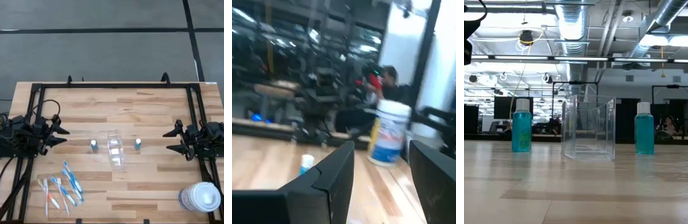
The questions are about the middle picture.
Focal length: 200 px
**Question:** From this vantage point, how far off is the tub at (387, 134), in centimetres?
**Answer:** Estimated at 63.5 centimetres.

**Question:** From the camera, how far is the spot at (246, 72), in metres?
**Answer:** Approximately 4.633 metres.

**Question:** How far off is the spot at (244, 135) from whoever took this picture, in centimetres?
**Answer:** Around 71.8 centimetres.

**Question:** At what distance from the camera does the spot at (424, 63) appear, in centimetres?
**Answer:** Roughly 72.5 centimetres from the viewpoint.

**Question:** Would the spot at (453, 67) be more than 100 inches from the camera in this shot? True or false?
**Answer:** True

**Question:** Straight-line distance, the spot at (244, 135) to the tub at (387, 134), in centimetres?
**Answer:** I'd say 48.1 centimetres.

